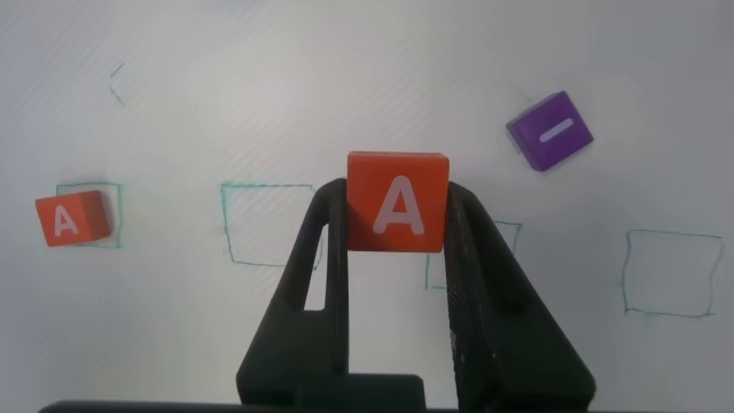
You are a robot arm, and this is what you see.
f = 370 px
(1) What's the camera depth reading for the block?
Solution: 11.3 cm
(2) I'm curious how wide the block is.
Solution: 3.0 cm
